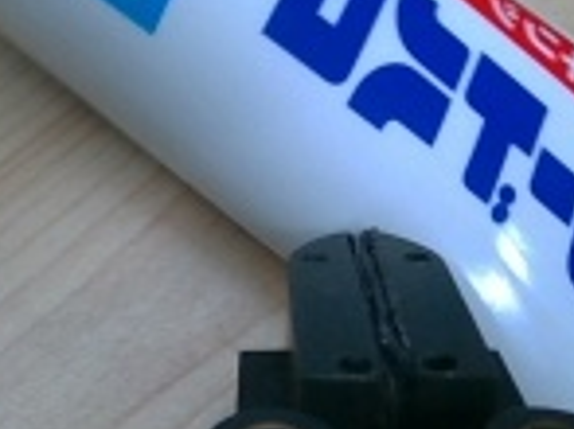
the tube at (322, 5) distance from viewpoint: 109 millimeters.
